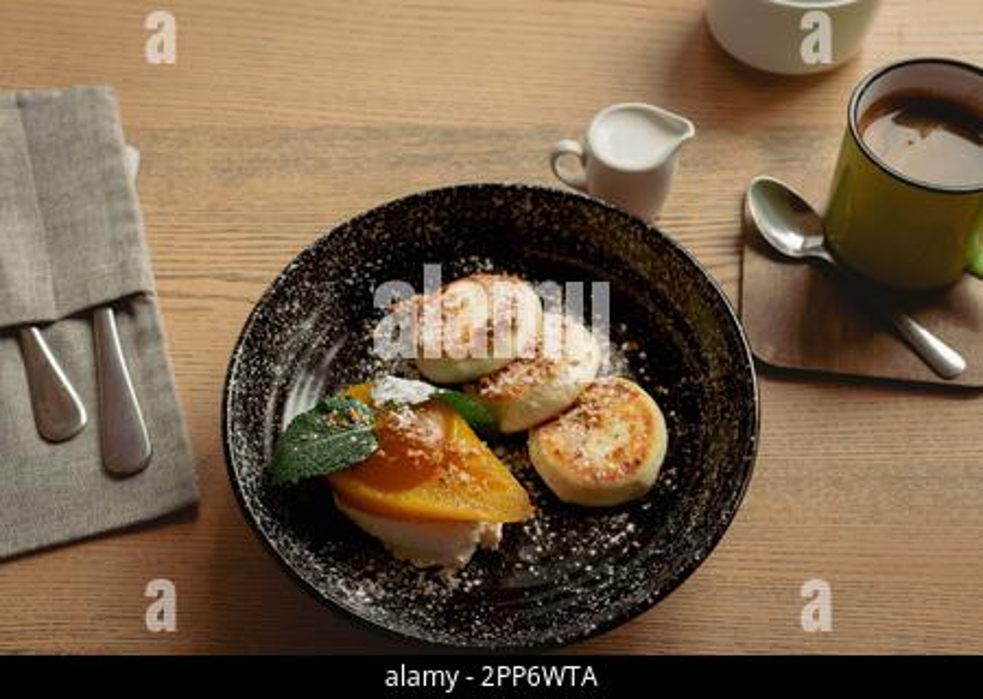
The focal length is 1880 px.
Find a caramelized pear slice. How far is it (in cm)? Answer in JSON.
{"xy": [431, 470], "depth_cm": 86.7}
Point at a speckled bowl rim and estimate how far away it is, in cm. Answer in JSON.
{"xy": [505, 645], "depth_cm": 82.4}
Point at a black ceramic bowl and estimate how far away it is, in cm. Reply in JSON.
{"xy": [564, 538], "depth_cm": 88.7}
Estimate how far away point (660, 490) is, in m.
0.90
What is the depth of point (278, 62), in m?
1.09
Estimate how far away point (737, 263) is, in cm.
99.4
